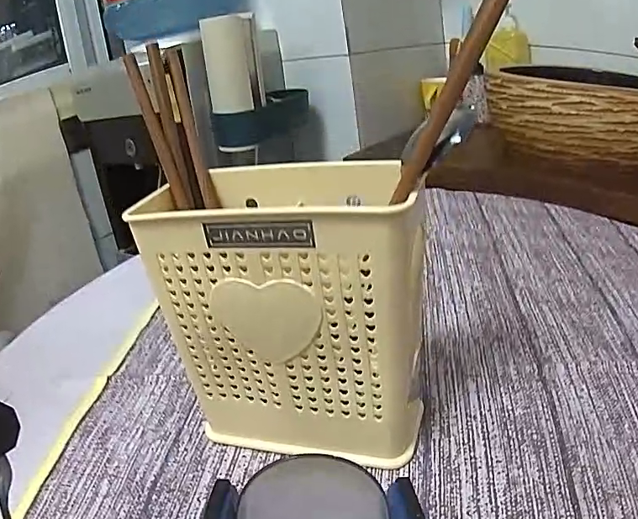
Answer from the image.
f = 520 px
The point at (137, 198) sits 101.8cm from the camera.
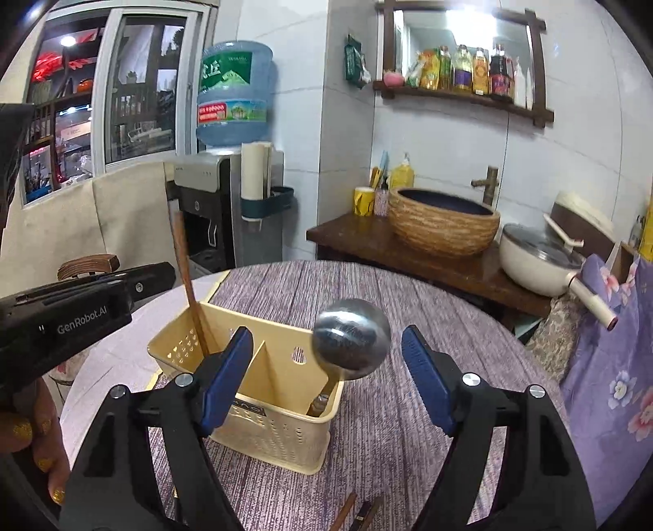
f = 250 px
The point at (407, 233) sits 69.9cm from the camera.
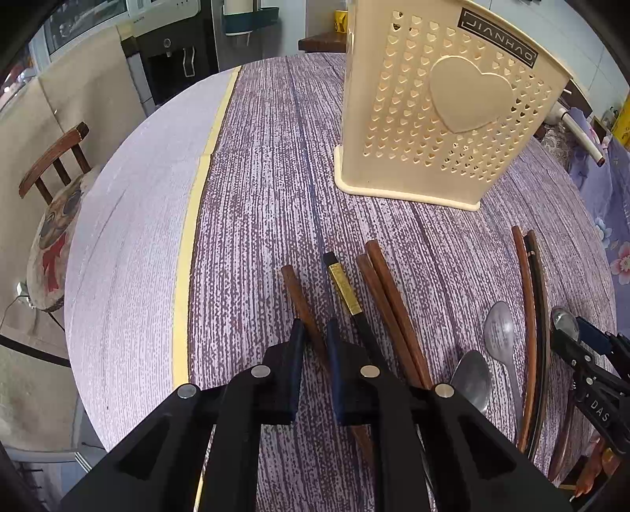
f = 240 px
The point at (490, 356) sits 12.2cm from the camera.
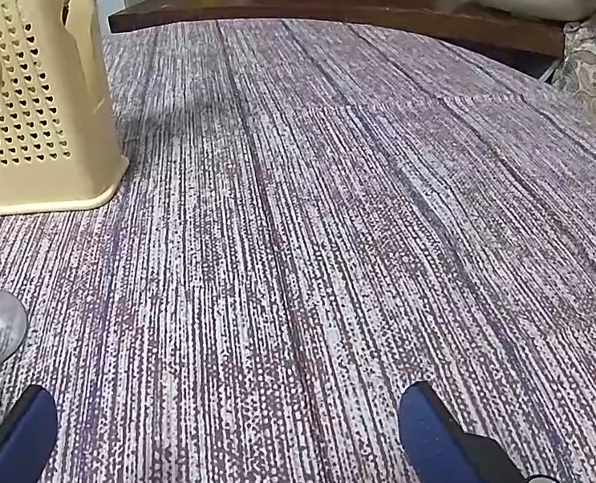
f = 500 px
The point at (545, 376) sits 17.4cm from the camera.
